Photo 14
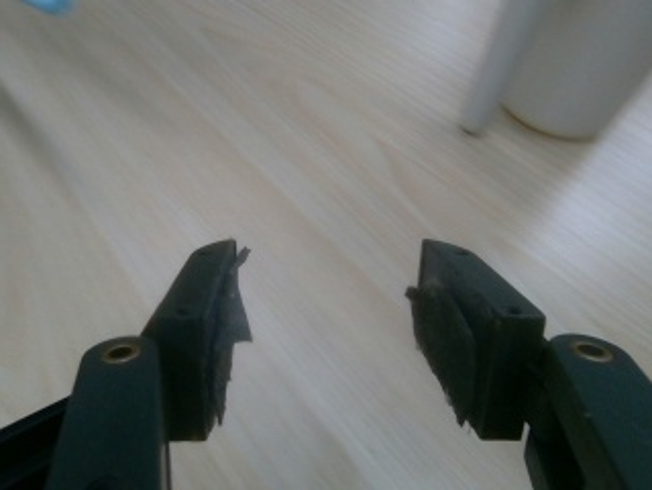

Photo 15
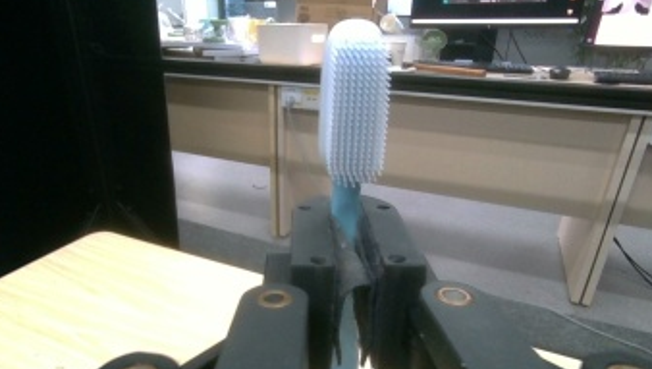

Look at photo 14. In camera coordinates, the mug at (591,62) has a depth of 234 millimetres.
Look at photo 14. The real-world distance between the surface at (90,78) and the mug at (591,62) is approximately 277 millimetres.
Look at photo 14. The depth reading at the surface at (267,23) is 325 millimetres.
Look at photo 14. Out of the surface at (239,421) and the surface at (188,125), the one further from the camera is the surface at (188,125).
